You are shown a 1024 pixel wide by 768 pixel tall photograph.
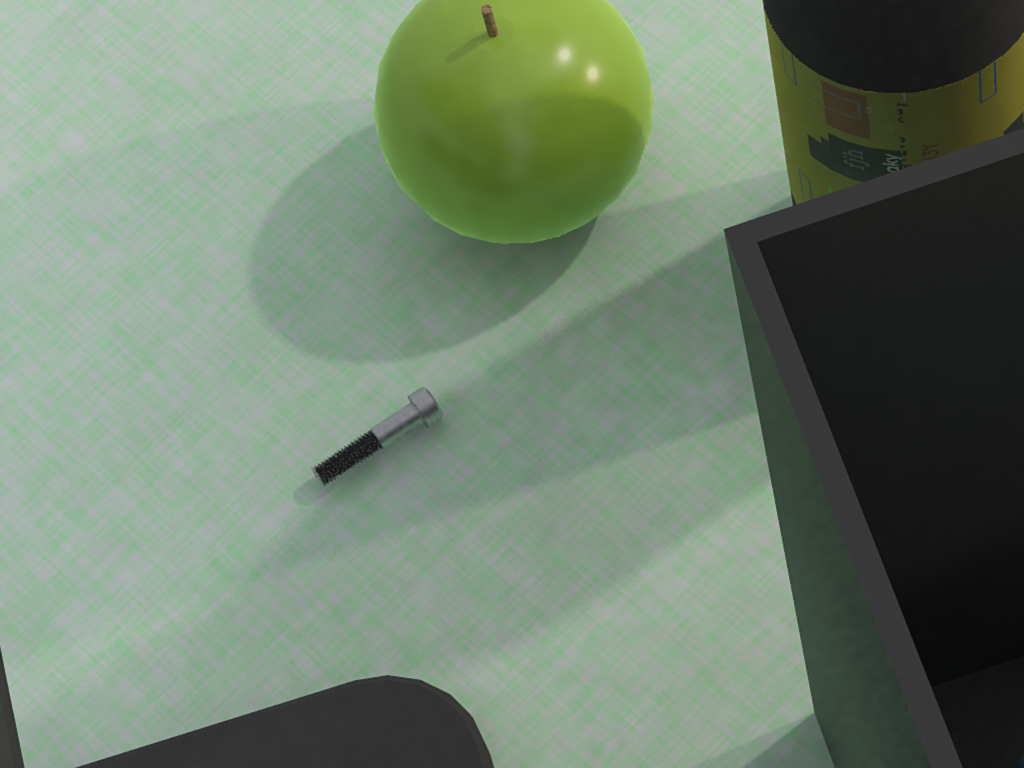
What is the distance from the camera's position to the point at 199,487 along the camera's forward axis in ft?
2.488

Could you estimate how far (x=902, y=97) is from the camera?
0.646 meters

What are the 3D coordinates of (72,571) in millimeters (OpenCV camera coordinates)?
(-107, 46, 753)

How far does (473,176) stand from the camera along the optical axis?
0.732 meters

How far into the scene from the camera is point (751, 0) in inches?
31.46

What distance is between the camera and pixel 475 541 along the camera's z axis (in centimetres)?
74.0

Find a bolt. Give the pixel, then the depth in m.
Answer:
(381,435), 0.749 m

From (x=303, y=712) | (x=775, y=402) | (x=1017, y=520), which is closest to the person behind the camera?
(x=775, y=402)

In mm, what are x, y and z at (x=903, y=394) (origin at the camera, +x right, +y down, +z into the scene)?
(73, 2, 574)

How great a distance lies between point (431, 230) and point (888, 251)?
0.269 meters

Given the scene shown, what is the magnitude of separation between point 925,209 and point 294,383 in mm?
279

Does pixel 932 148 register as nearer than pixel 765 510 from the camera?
Yes

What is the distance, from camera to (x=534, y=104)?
72.5 centimetres

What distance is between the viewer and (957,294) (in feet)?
1.795

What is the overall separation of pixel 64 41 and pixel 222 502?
14.9cm

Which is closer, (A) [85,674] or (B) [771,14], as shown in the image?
(B) [771,14]

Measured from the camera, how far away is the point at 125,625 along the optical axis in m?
0.744
